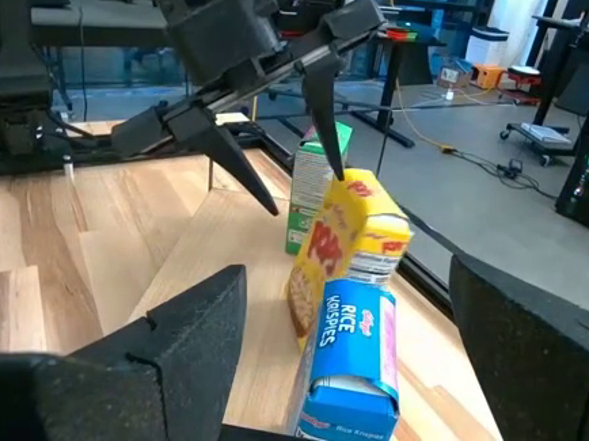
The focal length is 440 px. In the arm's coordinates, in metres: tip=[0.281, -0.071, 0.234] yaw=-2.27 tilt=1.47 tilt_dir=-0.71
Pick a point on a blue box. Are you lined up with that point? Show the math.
Blue box: at (349, 348)
Spot straight below the gripper: below the picture
Error right in the picture ≈ 0.015 m
Error up in the picture ≈ 0.048 m
Picture right, in the arm's axes = (cos(yaw), sin(yaw)) = (cos(-2.27), sin(-2.27)) = (-0.644, -0.765)
Picture up, in the arm's axes = (-sin(yaw), cos(yaw)) = (0.765, -0.644)
Move = error right · picture right + error up · picture up = 0.015 · (-0.644, -0.765) + 0.048 · (0.765, -0.644) = (0.027, -0.042) m
Target = tip + move = (0.281, -0.071) + (0.027, -0.042) = (0.308, -0.113) m
Length of the move = √(0.027² + (-0.042)²) = 0.050 m
Lined up (within 0.02 m)? 0.050 ≥ 0.02, so no
